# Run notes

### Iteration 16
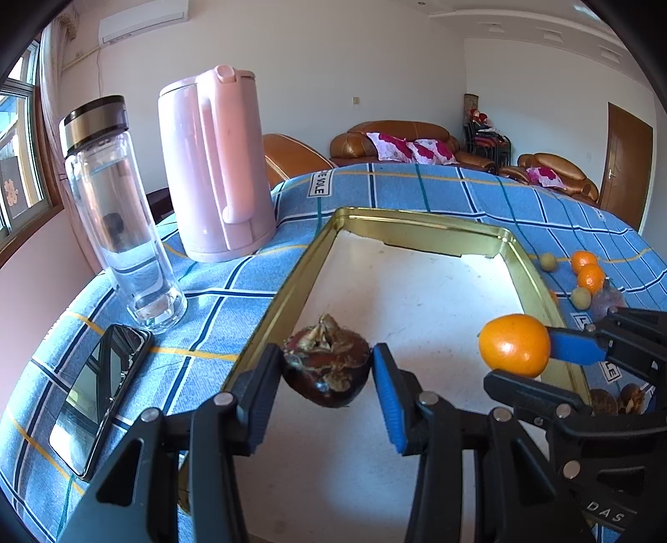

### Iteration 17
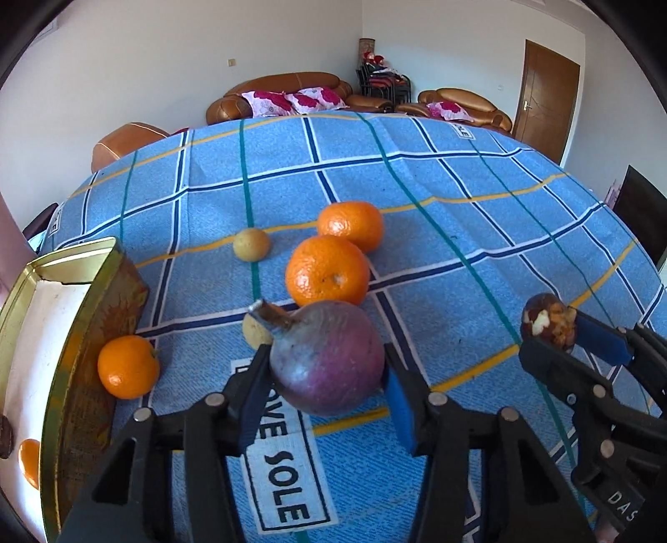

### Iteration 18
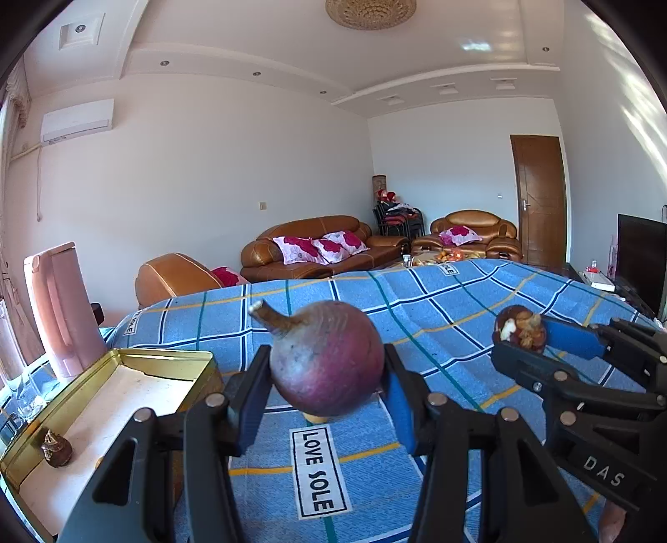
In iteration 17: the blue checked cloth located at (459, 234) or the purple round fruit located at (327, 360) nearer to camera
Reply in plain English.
The purple round fruit is closer.

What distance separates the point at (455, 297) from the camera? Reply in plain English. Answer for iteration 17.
It's 15.5 cm away.

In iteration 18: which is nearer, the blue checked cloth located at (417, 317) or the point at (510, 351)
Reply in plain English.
The point at (510, 351) is in front.

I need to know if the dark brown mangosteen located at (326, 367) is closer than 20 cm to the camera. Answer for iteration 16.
yes

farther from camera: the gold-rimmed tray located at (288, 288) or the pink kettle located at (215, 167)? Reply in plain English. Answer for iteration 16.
The pink kettle sits farther back.

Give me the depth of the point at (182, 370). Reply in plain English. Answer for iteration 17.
Roughly 12.5 cm.

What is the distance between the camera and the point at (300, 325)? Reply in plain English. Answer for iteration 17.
Depth: 9.5 cm.

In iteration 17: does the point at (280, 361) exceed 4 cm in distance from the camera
yes

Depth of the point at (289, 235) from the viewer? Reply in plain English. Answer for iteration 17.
Its depth is about 20.1 cm.

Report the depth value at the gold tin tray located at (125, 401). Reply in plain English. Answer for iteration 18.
Estimated at 22.0 cm.

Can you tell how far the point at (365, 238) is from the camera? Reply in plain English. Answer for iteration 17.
It's roughly 16.1 cm from the lens.

